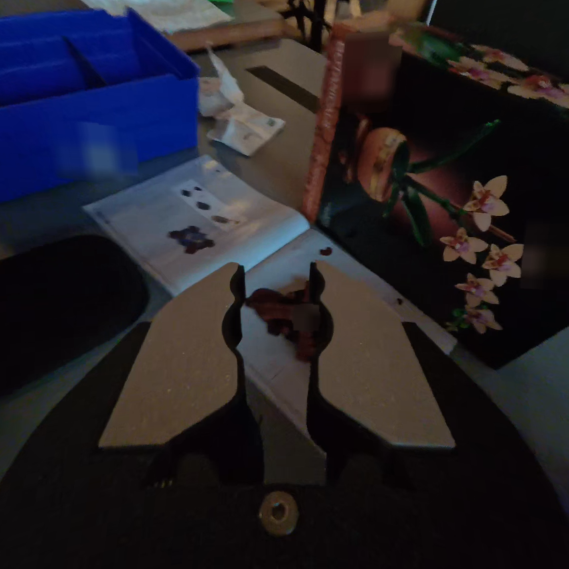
The spot at (299, 264) — depth?
34.9 centimeters.

Give me the range from the camera to the spot at (561, 317).
22.7 centimeters.

Report the depth difference of the spot at (179, 137) with respect to the spot at (543, 57).
17.3 centimeters.

Which one is farther, camera-wise: the spot at (444, 440) or the spot at (433, 175)?
The spot at (433, 175).

How far into the scene is the spot at (345, 225), counting from the camera?
35.0 centimeters.

